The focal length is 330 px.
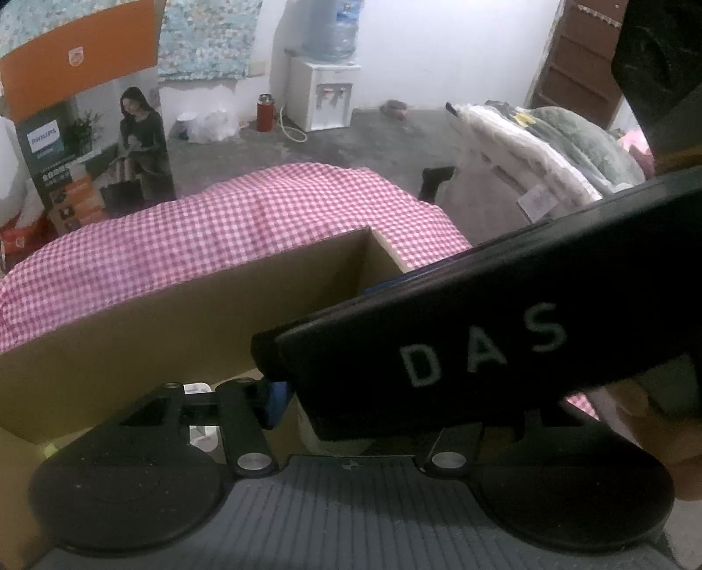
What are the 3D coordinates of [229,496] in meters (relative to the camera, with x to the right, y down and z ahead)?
(-0.023, 0.037, 0.050)

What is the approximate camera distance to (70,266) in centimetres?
23.7

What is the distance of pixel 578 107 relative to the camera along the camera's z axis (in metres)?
1.954

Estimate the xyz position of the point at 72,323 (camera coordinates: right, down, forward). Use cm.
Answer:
(-14.1, 1.5, 12.3)

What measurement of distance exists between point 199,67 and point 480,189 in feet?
4.398

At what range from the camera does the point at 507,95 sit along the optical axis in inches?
84.28

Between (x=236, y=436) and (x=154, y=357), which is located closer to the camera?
(x=236, y=436)

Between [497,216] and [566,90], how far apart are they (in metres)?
2.523

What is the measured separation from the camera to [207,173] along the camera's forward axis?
1162 millimetres

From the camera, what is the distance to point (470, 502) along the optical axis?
0.049 meters

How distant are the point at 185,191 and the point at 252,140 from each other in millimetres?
448

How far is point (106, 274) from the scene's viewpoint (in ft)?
0.841

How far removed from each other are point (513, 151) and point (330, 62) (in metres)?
1.169

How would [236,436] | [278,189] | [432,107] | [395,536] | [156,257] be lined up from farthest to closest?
[432,107]
[278,189]
[156,257]
[236,436]
[395,536]

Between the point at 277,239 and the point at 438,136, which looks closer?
the point at 277,239

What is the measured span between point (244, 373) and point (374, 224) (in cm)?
21.0

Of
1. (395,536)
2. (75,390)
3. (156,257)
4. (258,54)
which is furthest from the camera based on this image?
(258,54)

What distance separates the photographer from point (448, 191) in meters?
0.705

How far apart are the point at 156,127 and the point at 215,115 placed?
67.4cm

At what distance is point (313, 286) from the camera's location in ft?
0.667

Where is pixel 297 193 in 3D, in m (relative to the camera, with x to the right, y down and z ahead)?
(-0.063, -0.113, 0.360)

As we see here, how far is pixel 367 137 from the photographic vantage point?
5.048 ft
